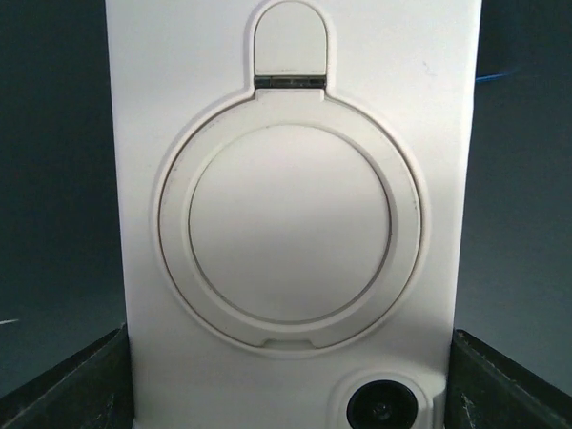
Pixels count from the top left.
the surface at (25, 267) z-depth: 7 in.
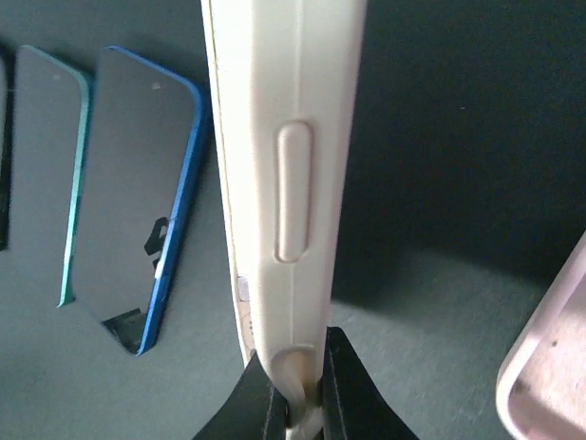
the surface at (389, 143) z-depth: 5 in.
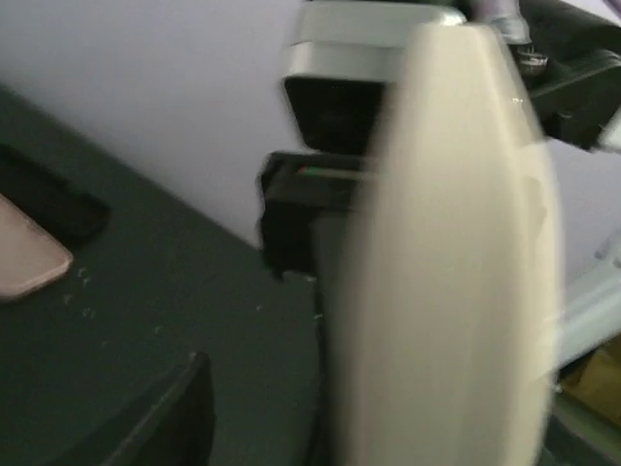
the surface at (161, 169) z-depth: 29 in.
